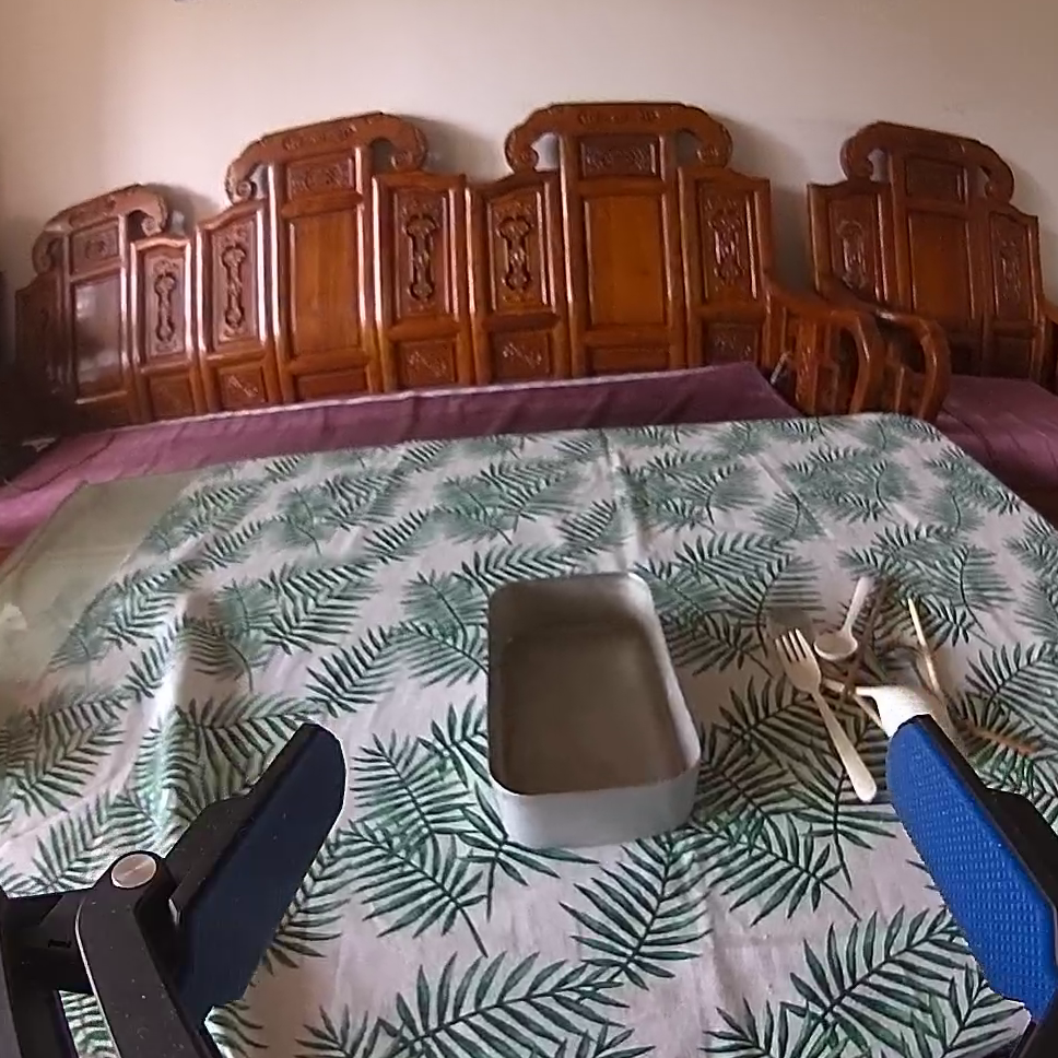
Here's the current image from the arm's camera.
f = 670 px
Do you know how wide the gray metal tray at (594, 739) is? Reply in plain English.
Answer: roughly 14 centimetres
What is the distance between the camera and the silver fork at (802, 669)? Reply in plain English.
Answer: 49 centimetres or so.
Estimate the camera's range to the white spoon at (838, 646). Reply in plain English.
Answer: That's 51 centimetres.
